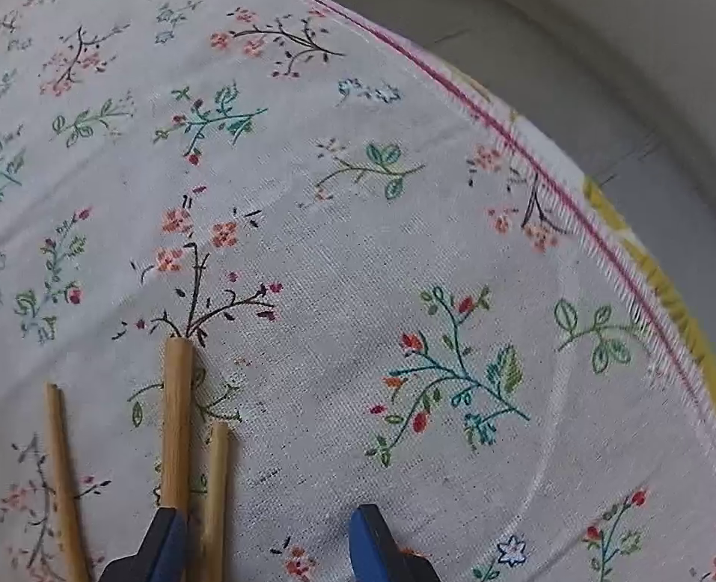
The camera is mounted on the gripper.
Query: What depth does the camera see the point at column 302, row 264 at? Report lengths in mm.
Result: 138mm
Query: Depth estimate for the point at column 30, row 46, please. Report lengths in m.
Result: 0.191m
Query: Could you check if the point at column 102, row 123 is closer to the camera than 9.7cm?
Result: nope
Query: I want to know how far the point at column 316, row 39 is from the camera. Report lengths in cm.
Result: 17.0cm
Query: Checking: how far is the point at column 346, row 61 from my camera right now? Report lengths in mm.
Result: 165mm
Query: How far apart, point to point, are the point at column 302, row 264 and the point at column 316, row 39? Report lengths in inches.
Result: 4.0in
